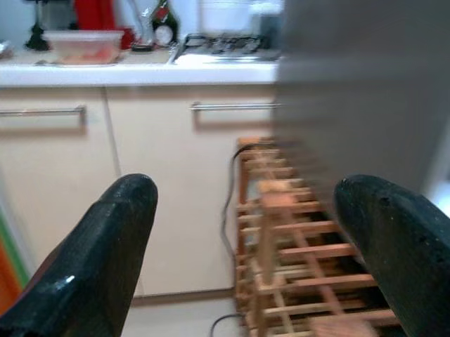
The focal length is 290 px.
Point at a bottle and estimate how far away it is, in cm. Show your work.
Location: (164, 24)
Endpoints: (152, 26), (176, 19)
Apparent size = √((176 - 152)² + (26 - 19)²) = 25 px
Actual size ≈ 8.5 cm
Depth = focal length · actual size / apparent size = 290 · 8.5 / 25 = 98.6 cm
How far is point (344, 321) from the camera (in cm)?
27.3
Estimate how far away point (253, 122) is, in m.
0.69
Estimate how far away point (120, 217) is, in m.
0.07
